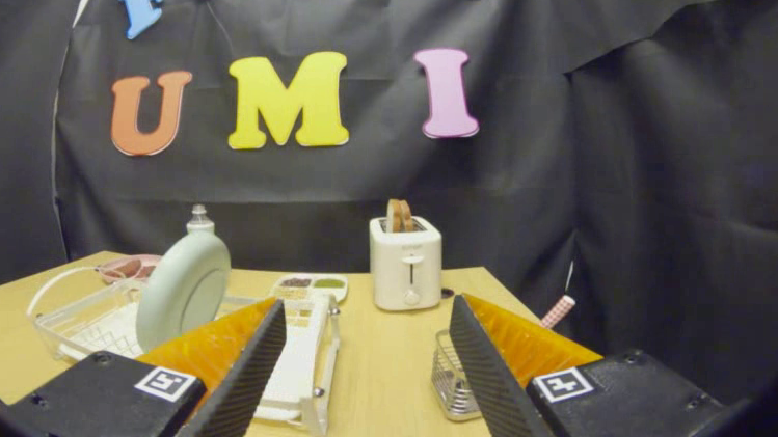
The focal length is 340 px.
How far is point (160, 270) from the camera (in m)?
0.26
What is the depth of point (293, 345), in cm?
40.0
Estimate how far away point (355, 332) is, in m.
0.48
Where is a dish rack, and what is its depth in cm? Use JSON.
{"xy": [450, 382], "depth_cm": 26.1}
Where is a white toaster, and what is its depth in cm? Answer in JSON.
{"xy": [403, 252], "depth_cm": 56.1}
